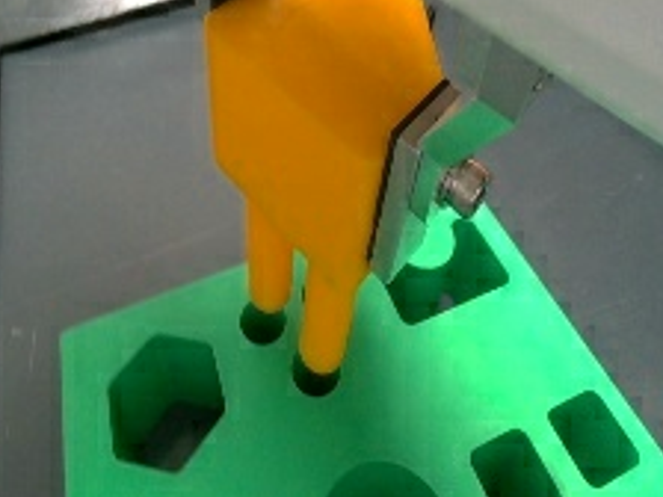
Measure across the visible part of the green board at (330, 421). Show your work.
Physical size ≈ 24.1 cm
Opposite edges: (66, 421), (637, 421)
Apparent size = 637 - 66 = 571 px
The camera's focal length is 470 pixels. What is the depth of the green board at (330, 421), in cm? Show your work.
Distance = focal length × physical size / apparent size = 470 × 24.1 / 571 = 19.8 cm
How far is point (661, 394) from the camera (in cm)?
25.2
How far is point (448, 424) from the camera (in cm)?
19.3
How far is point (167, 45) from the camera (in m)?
0.45
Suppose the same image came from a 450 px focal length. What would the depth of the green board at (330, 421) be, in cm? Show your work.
Distance = focal length × physical size / apparent size = 450 × 24.1 / 571 = 19.0 cm
